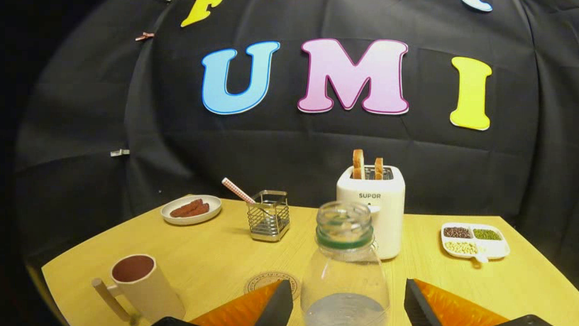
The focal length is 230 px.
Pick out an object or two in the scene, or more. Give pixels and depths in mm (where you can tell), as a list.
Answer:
- clear plastic bottle (345, 294)
- cream cup (140, 285)
- round coaster (268, 280)
- wire holder (268, 214)
- white toaster (375, 213)
- wooden table (530, 280): 174 mm

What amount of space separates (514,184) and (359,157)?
63.9cm

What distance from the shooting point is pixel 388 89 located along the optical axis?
0.63 meters

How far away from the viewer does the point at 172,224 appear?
2.074 feet

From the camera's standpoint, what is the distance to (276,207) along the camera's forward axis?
52.3cm

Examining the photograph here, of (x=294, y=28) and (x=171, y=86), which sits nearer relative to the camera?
(x=294, y=28)

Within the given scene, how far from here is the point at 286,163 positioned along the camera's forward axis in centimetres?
77.3

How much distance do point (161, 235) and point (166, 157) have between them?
1.894 ft

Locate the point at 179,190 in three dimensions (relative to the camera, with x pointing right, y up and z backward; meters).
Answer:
(-0.525, -0.127, -1.006)

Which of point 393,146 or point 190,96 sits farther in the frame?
point 190,96

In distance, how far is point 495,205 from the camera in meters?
0.55

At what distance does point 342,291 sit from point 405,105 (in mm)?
670

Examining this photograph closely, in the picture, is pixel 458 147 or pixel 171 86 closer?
pixel 458 147

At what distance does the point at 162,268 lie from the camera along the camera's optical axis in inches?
14.55

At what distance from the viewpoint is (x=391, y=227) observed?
34.5 cm

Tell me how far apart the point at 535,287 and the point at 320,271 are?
0.40m

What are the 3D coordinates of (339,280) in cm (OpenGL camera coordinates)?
(2.4, -7.1, -10.7)

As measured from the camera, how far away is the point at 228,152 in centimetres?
85.0
